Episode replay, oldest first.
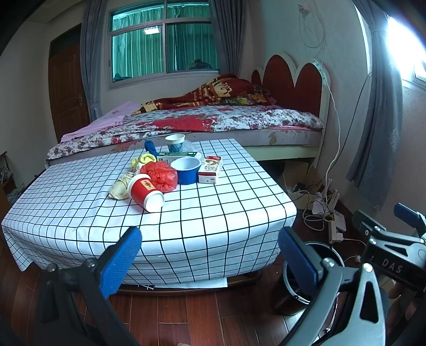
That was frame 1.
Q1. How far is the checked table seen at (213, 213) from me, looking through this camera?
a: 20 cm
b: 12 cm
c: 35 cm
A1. c

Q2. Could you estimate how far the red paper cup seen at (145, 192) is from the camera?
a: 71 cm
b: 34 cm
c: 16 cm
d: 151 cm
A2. b

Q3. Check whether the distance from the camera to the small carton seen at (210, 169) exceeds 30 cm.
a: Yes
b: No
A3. a

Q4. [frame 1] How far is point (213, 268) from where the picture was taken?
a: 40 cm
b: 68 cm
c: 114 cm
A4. a

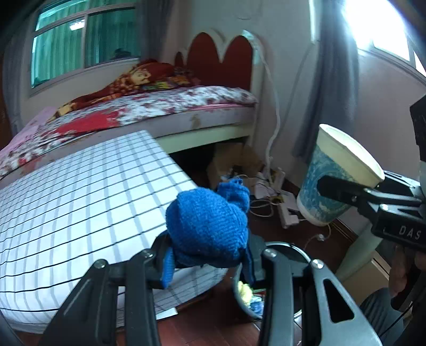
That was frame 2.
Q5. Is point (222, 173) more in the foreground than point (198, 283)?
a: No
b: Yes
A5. a

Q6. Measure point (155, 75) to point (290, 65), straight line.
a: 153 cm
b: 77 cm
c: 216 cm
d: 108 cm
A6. d

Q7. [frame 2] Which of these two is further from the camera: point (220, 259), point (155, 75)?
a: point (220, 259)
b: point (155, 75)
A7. b

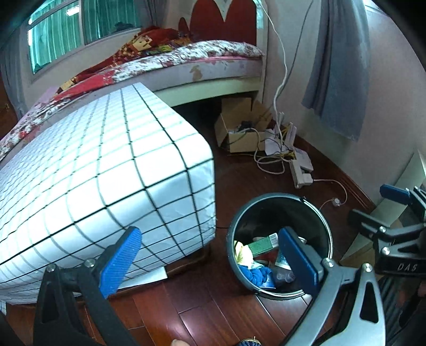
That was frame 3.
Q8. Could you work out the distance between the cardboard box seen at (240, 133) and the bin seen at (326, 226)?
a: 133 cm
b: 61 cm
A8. b

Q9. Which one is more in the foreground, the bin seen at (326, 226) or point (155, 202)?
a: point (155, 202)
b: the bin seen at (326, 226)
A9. a

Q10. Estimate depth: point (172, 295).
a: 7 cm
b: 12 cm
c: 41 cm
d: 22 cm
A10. c

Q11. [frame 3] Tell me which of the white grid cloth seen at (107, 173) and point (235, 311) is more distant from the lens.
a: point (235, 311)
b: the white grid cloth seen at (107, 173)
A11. a

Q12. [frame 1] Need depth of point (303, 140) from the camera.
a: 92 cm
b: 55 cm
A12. a

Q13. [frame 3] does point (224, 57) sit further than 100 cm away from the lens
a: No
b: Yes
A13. a

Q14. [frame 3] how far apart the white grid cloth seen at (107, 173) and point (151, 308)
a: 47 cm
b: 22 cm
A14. a

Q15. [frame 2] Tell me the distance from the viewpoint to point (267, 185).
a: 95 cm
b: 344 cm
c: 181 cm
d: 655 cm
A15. a

